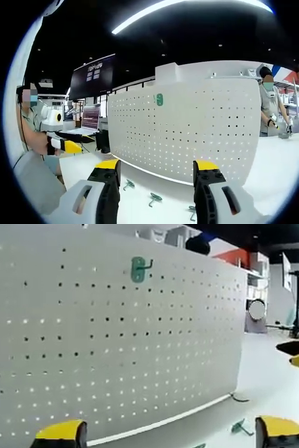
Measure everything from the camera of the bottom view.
Let me know the depth of the white perforated mounting plate at (89,352). Answer in mm. Tell me briefly.
=> Estimated at 312 millimetres.
Let me know the depth of point (32,299). Answer in mm. Tell me briefly.
=> Estimated at 251 millimetres.
Let me know the depth of point (114,249). Answer in mm. Tell me briefly.
=> Estimated at 302 millimetres.
Let me know the depth of point (4,269). Answer in mm. Tell me briefly.
=> Estimated at 219 millimetres.
